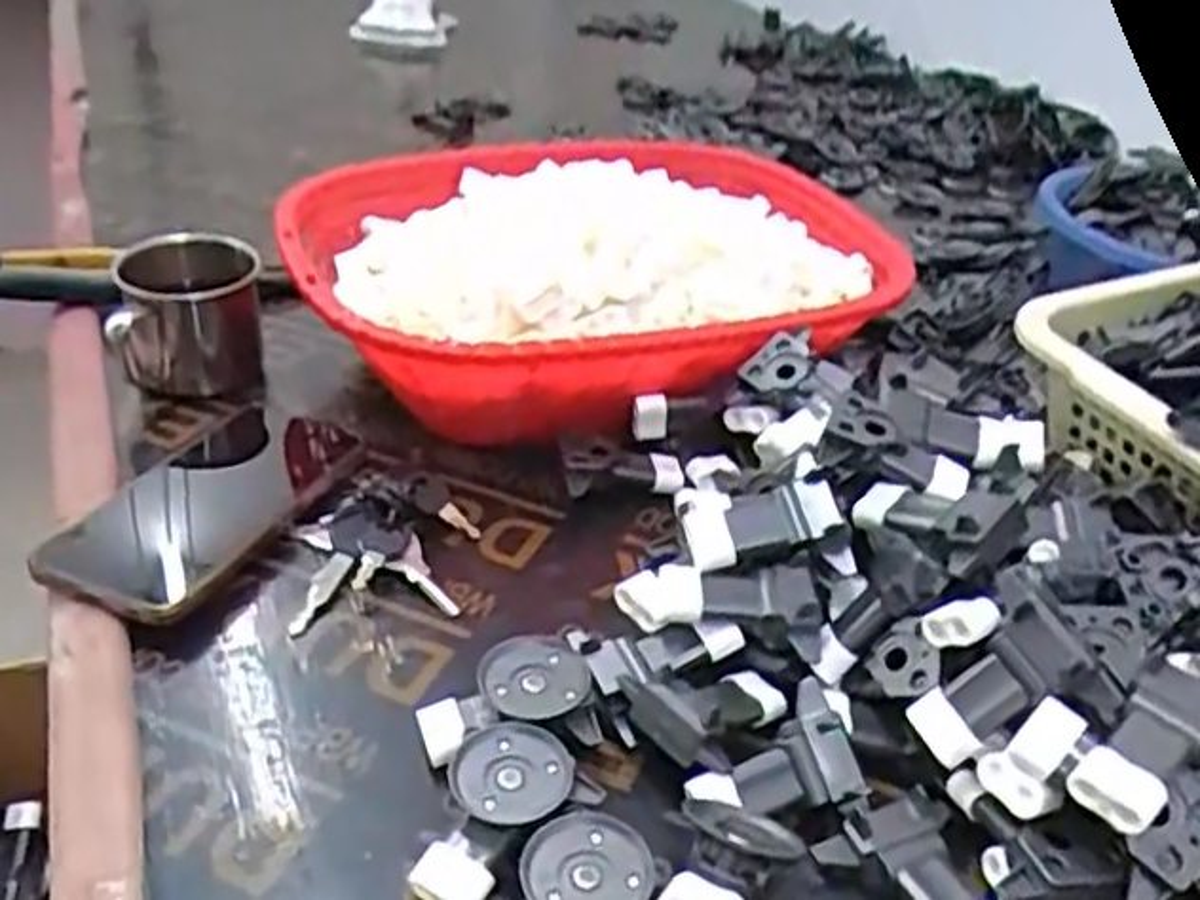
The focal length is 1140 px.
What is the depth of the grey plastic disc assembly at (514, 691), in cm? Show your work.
Edge pixels: (419, 729), (585, 658)
Real size ≈ 7.2 cm
Size in the image = √((585 - 419)² + (729 - 658)²) = 181 px
Distance = focal length · real size / size in the image = 1140 · 7.2 / 181 = 45.3 cm
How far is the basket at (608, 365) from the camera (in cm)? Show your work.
Edge pixels: (314, 309), (906, 245)
Real size ≈ 36.7 cm
Size in the image = √((906 - 314)² + (309 - 245)²) = 595 px
Distance = focal length · real size / size in the image = 1140 · 36.7 / 595 = 70.3 cm
